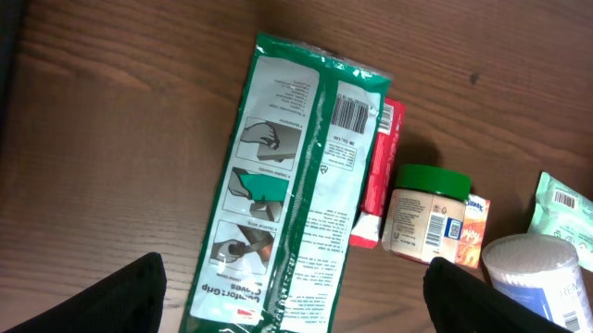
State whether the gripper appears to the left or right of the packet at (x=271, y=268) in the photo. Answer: right
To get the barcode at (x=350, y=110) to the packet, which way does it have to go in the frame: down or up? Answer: down
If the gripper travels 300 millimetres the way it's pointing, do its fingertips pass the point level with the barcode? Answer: yes
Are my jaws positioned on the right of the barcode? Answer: no
